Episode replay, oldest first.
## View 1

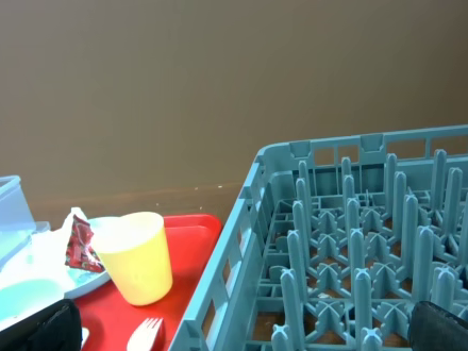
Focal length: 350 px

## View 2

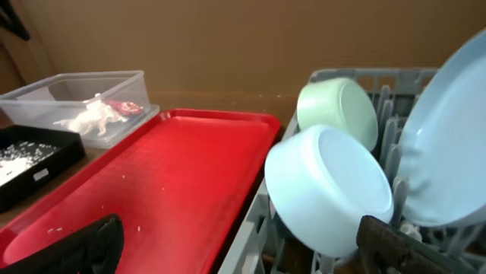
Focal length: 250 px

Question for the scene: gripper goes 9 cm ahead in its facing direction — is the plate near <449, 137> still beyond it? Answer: yes
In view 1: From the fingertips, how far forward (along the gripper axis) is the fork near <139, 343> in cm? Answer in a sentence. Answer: I'd say 16.0 cm.
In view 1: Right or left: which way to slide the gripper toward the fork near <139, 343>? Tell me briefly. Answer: Should be left.
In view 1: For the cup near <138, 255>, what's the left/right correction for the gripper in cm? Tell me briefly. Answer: 10.8 cm left, roughly.
